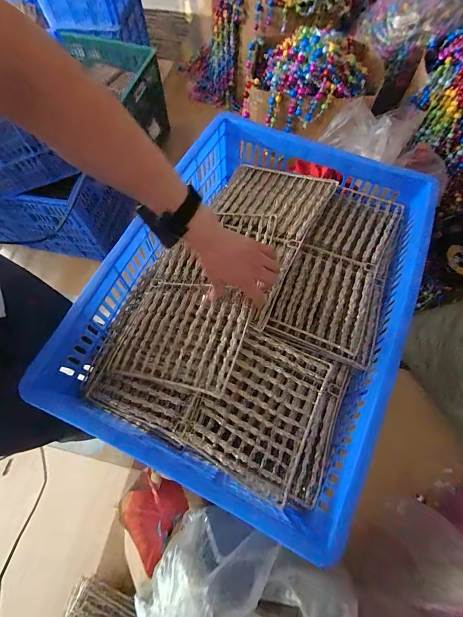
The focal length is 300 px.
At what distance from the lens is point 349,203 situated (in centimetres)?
64.7

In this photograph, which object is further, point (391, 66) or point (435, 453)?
point (391, 66)

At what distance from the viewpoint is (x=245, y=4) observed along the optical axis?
1.402 meters

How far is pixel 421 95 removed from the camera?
1.200m

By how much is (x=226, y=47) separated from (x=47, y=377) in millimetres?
1897

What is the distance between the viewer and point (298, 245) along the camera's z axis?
1.828 feet

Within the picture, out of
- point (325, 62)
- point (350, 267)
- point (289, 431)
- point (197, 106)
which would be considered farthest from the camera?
point (197, 106)

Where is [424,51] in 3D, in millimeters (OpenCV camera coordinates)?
(794, -1058, 1243)

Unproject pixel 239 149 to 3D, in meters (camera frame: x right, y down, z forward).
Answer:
(0.017, -0.360, 0.687)

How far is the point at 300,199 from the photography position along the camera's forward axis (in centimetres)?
60.8

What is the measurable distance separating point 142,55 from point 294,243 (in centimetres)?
152.8

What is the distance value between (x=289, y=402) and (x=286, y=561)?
478 millimetres

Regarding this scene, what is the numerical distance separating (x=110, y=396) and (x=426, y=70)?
1.636m

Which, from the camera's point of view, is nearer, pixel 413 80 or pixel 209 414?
pixel 209 414

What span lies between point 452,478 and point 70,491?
4.466 ft

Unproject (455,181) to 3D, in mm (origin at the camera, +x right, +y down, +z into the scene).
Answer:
(915, -518, 1238)

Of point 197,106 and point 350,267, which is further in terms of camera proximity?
point 197,106

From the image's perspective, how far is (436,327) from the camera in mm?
1280

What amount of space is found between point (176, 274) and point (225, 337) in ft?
0.544

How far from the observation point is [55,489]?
3.626 feet

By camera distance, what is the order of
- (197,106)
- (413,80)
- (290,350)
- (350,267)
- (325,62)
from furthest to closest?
(197,106)
(413,80)
(325,62)
(350,267)
(290,350)

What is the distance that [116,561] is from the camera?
3.108 ft

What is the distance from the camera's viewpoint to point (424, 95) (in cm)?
119.2
